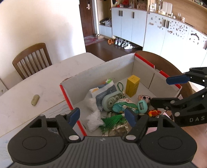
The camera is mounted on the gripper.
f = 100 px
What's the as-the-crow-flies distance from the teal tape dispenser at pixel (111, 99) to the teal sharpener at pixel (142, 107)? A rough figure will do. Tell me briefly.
That's roughly 4 inches.
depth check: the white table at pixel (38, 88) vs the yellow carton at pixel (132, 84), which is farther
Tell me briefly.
The white table is the more distant one.
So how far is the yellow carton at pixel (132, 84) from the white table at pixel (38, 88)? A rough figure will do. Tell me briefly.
Roughly 16 inches.
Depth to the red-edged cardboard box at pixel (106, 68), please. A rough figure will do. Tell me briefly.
12 inches or so.
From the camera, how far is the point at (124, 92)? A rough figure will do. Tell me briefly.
Close to 14 inches.
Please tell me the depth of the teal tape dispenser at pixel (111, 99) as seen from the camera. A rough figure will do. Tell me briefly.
Its depth is about 11 inches.
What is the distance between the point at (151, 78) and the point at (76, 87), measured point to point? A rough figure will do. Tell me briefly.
Around 10 inches.
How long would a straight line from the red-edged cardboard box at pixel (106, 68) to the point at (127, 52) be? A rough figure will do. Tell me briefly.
Roughly 79 inches.
